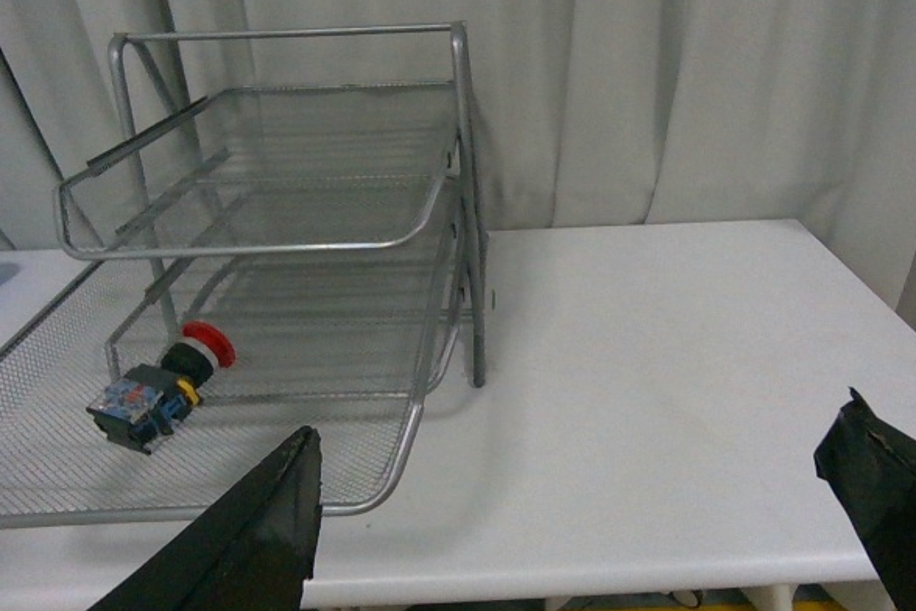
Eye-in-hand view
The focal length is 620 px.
Query: How far is the rack near [390, 477] from where the fingertips are? [meters]
Result: 0.213 m
